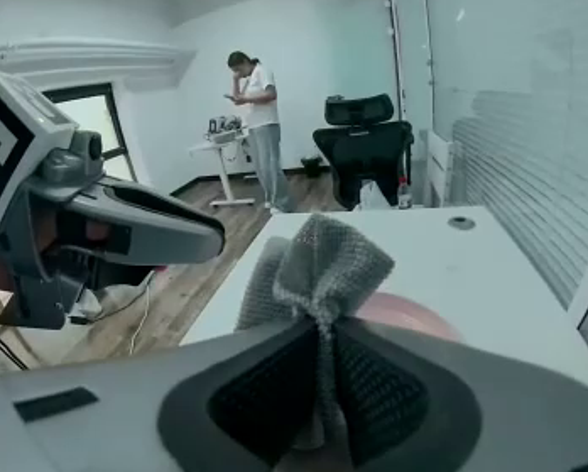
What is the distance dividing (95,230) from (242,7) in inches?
147.08

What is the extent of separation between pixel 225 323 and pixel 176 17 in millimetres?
4223

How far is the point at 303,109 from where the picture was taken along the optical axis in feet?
9.850

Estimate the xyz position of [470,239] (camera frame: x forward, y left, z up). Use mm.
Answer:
(478, -377, -20)

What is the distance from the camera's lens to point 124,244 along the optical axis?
142mm

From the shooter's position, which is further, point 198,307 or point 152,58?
point 152,58

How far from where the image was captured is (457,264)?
0.431 m

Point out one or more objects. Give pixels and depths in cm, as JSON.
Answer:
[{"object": "grey cloth", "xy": [328, 254], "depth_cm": 11.3}, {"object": "plate", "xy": [419, 320], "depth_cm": 34.4}]

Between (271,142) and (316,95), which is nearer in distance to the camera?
(271,142)

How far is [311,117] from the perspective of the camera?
3.033m

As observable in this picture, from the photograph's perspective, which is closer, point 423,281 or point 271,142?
point 423,281

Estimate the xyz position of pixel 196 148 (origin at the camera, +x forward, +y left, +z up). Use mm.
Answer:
(2513, 1032, 881)

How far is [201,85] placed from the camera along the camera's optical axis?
3.158m

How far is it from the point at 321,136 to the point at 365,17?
228.8 centimetres

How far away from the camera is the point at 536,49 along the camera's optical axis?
24.9 cm

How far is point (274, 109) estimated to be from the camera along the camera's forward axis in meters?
2.125

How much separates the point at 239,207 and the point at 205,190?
3.021 feet

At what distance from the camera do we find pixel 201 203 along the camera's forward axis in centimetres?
311.1
